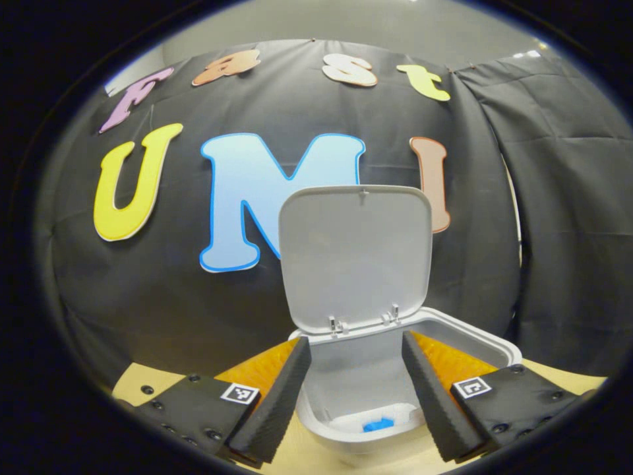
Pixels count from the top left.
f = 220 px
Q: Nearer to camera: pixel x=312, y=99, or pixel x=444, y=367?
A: pixel x=444, y=367
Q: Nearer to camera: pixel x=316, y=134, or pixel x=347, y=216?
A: pixel x=347, y=216
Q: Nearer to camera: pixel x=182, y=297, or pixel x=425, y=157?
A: pixel x=182, y=297
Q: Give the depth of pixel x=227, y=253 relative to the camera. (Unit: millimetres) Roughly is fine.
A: 391
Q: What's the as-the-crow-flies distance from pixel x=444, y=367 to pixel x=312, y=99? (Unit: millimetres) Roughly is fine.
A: 622
